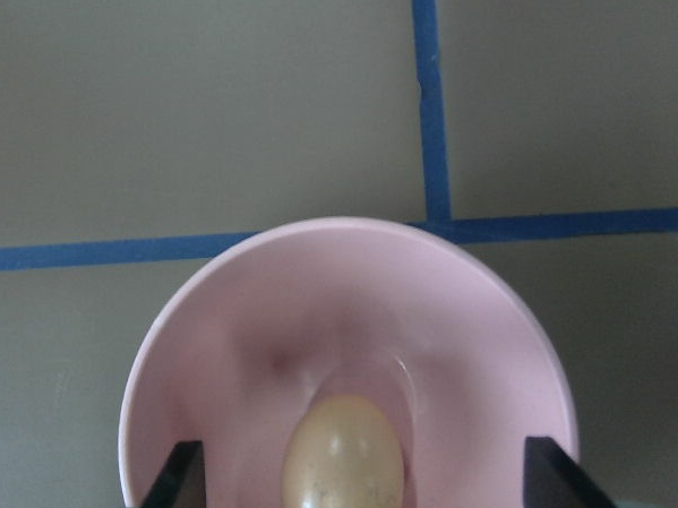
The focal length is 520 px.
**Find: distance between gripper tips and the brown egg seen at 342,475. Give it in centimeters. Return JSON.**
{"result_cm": 2.1}

